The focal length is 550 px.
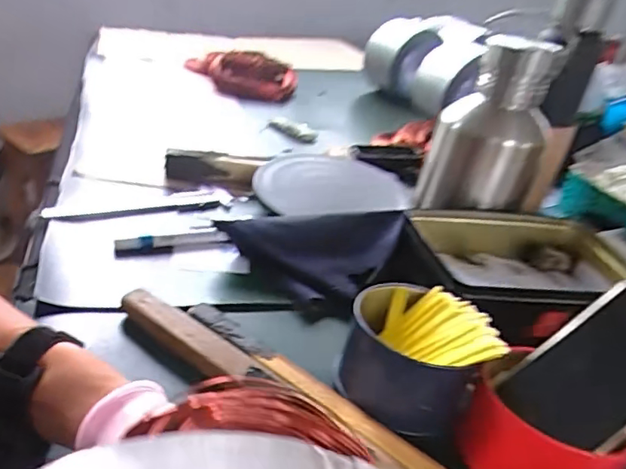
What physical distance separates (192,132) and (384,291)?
893 mm

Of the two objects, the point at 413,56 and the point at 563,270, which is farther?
the point at 413,56

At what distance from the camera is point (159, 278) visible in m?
0.56

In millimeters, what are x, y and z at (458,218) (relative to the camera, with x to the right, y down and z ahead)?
(162, -18, 653)

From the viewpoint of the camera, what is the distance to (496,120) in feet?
2.21

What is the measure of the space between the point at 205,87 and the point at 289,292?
0.80 metres

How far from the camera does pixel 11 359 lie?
29.1 centimetres

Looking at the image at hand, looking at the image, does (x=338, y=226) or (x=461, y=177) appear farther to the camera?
(x=461, y=177)

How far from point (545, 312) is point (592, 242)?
6.62 inches

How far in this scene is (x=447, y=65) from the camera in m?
1.20

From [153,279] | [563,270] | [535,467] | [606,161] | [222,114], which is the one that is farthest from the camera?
[222,114]

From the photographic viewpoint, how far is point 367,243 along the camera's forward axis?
23.59 inches

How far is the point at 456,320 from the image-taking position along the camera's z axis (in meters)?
0.45

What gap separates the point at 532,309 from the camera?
0.53 m

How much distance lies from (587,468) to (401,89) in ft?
3.38

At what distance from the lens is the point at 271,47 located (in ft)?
5.05

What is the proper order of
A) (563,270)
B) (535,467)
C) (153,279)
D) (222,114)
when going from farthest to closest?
(222,114) → (563,270) → (153,279) → (535,467)

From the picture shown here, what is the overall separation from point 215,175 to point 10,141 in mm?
1194

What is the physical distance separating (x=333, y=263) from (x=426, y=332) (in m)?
0.16

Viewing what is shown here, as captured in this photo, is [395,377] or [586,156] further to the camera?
[586,156]

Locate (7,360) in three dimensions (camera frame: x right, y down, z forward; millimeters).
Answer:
(-174, 72, 291)

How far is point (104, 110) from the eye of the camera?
1.29 meters

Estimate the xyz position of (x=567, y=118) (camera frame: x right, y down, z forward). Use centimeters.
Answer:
(31.9, -14.7, 75.7)
